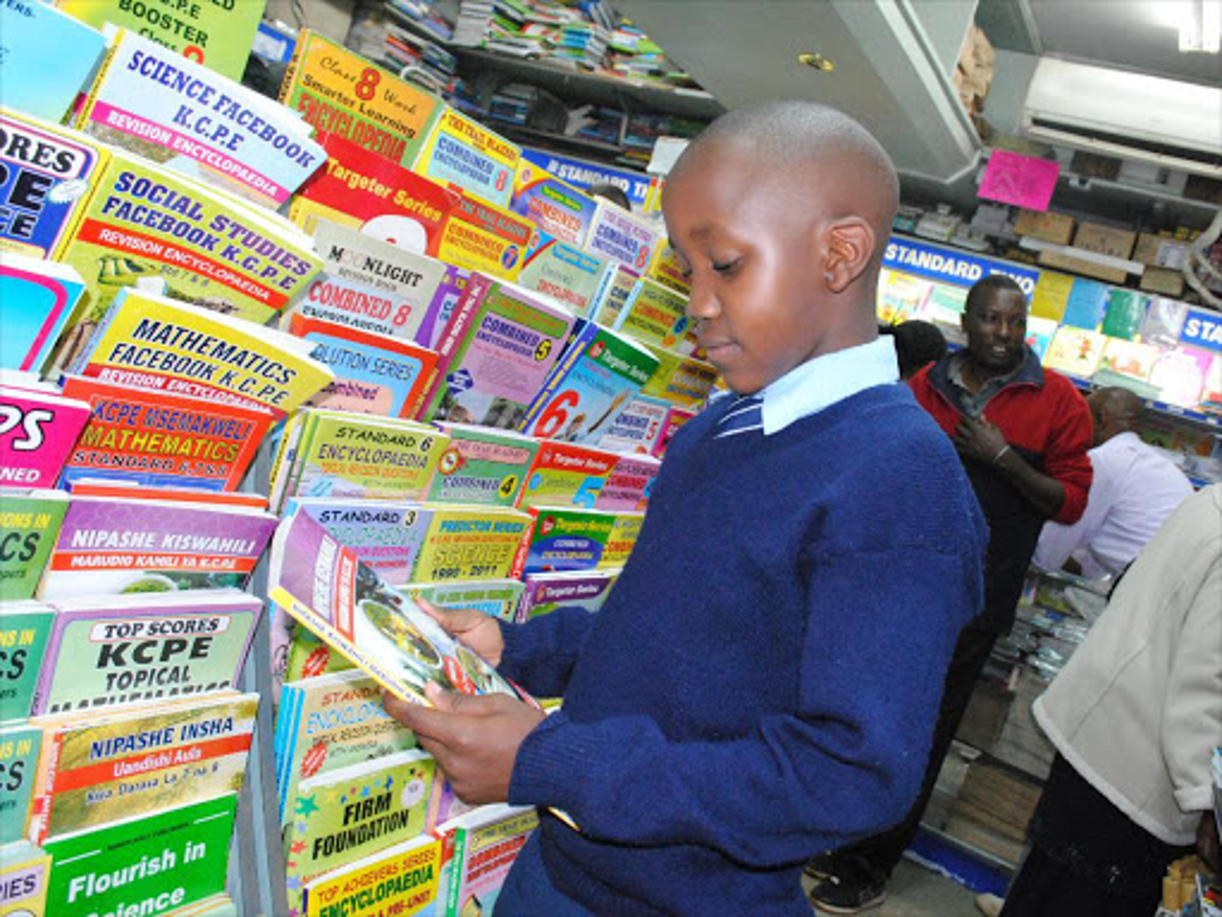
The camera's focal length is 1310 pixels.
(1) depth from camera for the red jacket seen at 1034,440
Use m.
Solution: 2.869 metres
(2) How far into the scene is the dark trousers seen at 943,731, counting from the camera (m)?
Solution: 3.018 metres
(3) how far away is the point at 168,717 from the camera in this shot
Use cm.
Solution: 138.9 centimetres
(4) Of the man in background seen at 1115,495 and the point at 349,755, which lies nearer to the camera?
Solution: the point at 349,755
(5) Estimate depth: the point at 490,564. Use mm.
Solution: 1806 millimetres
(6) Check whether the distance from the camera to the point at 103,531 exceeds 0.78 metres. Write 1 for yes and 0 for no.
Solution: 1
